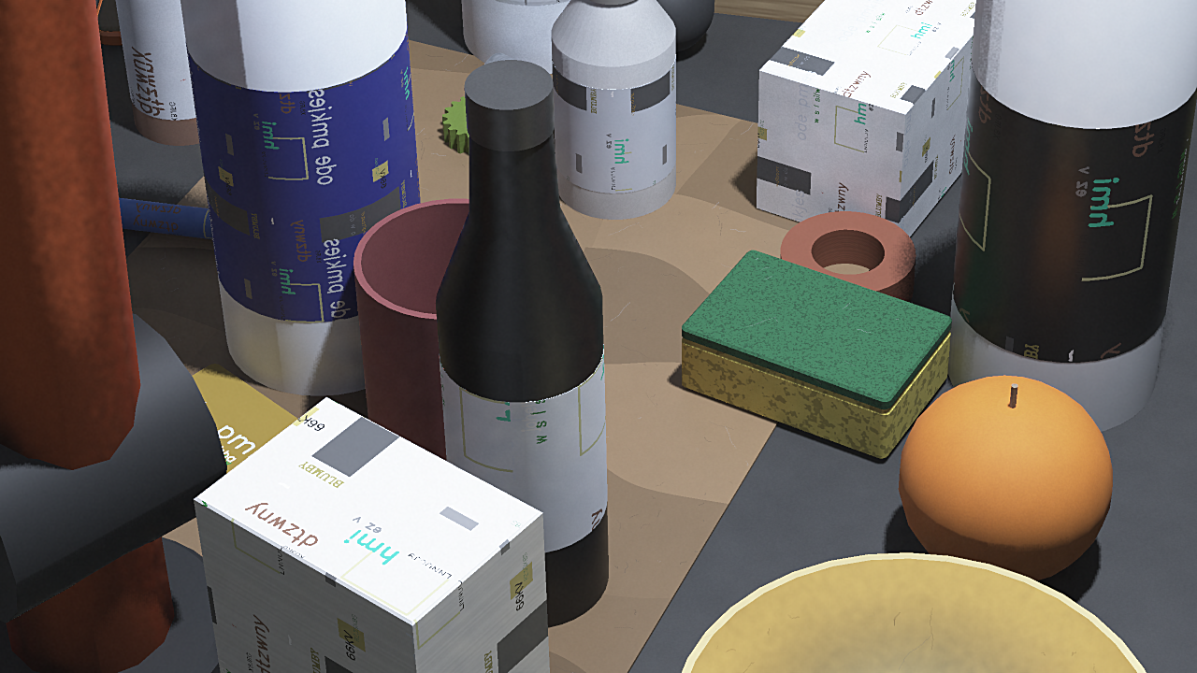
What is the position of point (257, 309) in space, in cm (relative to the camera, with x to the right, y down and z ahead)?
(-14.1, -1.1, 113.7)

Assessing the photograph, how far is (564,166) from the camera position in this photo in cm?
124.6

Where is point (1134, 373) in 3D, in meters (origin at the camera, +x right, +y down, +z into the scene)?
(0.219, 0.015, 1.123)

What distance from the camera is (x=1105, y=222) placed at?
1062 mm

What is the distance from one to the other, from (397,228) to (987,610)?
0.293 m

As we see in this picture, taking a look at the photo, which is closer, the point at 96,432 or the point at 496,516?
the point at 496,516

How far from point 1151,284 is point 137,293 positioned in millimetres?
442

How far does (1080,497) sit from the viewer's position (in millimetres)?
1024

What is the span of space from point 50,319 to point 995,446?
0.357m

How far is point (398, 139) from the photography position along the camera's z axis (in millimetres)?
1104

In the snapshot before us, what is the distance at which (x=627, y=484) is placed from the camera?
3.649 feet

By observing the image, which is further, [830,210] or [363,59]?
[830,210]

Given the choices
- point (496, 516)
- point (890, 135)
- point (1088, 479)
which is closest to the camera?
point (496, 516)

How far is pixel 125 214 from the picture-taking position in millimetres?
1241

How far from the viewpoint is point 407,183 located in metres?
1.122

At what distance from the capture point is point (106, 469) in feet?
3.049

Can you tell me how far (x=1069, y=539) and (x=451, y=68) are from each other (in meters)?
0.455

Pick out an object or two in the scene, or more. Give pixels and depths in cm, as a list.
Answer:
- sponge (815, 352): 112.2 cm
